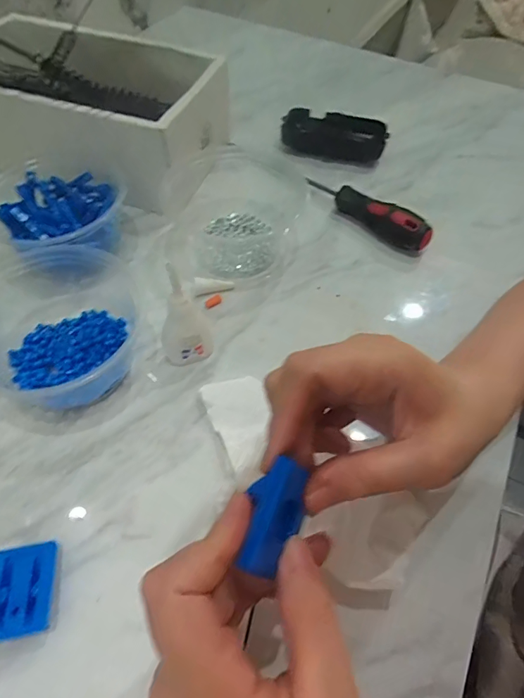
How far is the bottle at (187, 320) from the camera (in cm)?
28.4
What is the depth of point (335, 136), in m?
0.447
